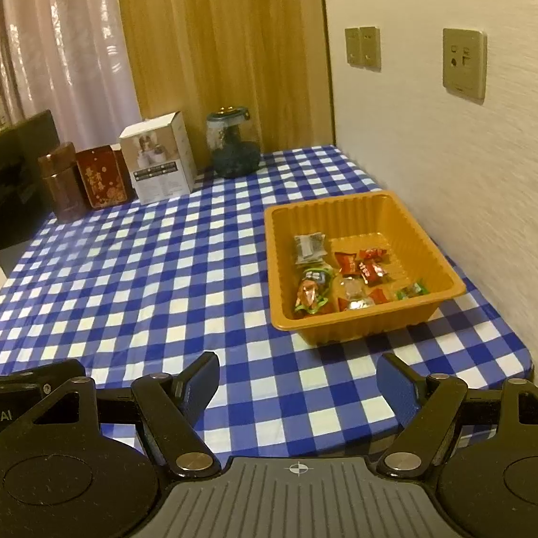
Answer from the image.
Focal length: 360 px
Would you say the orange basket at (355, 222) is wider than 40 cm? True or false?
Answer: False
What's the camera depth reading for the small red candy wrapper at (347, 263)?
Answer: It's about 50.1 cm away.
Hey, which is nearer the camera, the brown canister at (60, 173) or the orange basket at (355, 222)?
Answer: The orange basket is closer.
